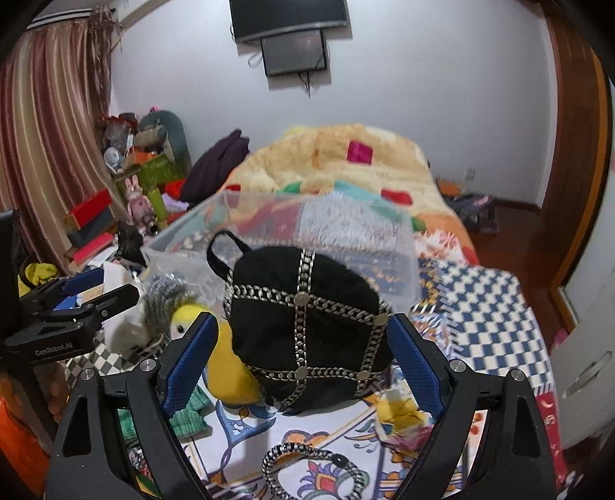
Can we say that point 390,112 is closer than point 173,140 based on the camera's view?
Yes

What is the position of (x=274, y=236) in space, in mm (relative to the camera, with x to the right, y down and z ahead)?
(-39, -28, 356)

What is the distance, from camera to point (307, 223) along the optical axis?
349mm

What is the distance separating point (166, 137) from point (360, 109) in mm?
1400

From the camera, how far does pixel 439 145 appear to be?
1307 mm

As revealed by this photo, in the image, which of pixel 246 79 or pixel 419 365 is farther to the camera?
pixel 246 79

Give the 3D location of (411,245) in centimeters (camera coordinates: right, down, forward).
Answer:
(9.6, -0.8, 19.0)

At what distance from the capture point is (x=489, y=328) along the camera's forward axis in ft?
0.604

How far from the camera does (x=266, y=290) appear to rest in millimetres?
131

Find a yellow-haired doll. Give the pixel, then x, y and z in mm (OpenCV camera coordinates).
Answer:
(184,312), at (-97, 48, 179)

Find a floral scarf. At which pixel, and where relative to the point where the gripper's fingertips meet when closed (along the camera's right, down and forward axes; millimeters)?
(408, 419), offset (68, 70, -14)

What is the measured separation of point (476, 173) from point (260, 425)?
195.4cm

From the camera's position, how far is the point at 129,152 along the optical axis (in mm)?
1327

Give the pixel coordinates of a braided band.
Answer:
[311,469]

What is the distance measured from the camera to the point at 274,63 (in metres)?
1.105

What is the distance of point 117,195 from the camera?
1.375m

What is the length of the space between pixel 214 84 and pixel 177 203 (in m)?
0.981

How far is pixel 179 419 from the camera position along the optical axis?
0.121 metres

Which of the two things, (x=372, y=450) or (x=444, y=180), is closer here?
(x=372, y=450)

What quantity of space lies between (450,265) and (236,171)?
0.770 metres

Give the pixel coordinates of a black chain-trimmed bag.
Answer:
[303, 330]
